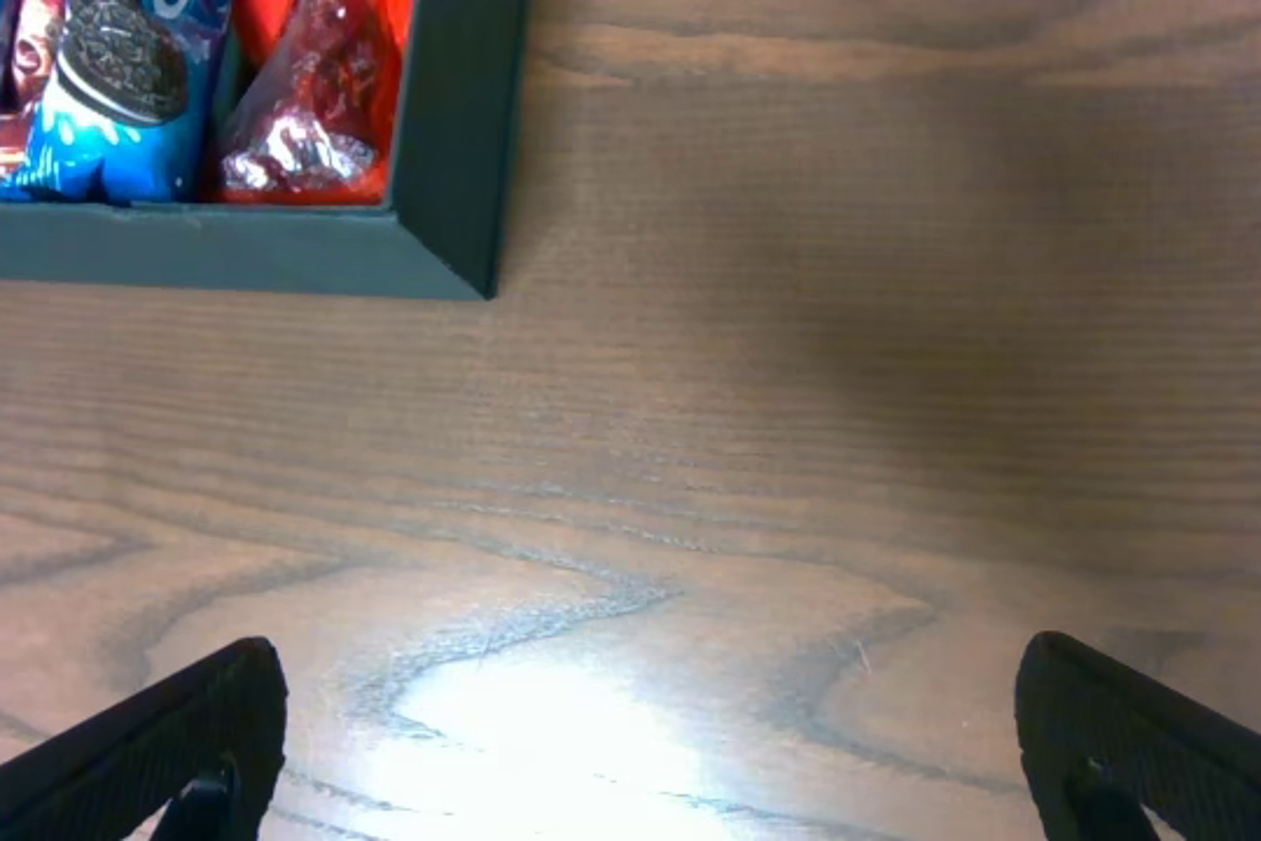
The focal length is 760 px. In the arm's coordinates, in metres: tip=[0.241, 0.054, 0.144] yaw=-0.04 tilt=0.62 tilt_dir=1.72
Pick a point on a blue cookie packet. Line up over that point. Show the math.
Blue cookie packet: at (124, 101)
Where the gripper would land: (701, 608)
Offset right in the image ≈ -0.162 m
Offset up in the image ≈ 0.144 m
Image right, in the arm's axes = (cos(yaw), sin(yaw)) = (cos(-0.04), sin(-0.04)) = (0.999, -0.040)
Image up, in the arm's axes = (-sin(yaw), cos(yaw)) = (0.040, 0.999)
Move = offset right × image right + offset up × image up = -0.162 × (0.999, -0.040) + 0.144 × (0.040, 0.999) = (-0.156, 0.150) m
New position = tip + move = (0.241, 0.054) + (-0.156, 0.150) = (0.085, 0.204) m
Distance to move = √((-0.156)² + 0.150²) = 0.216 m
Lined up already (within 0.02 m)? 0.216 ≥ 0.02, so no
